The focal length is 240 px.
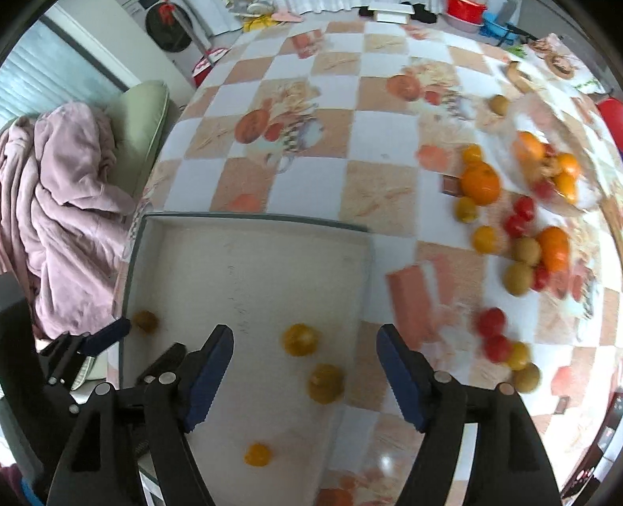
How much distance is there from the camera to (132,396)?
58mm

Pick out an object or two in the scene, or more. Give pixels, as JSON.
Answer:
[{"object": "loose fruits", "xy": [520, 249]}]

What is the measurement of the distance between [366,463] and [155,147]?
31.71 inches

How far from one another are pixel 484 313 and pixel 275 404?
173mm

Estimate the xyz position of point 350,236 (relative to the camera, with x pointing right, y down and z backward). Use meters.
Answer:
(0.026, -0.012, -0.165)

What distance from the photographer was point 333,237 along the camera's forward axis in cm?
17.4

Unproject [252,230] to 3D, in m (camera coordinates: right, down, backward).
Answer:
(-0.048, -0.019, -0.194)

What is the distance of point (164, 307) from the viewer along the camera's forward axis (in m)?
0.20

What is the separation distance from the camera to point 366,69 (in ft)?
0.76

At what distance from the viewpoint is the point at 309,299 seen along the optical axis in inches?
6.97

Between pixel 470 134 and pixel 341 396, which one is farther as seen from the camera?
pixel 470 134

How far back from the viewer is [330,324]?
17.0 centimetres

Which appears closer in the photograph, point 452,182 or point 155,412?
point 155,412

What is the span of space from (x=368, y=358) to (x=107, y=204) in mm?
546

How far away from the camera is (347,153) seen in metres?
0.20

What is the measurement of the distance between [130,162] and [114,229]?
229 mm

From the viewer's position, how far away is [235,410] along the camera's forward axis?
16.6 centimetres

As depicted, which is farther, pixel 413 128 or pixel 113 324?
pixel 413 128
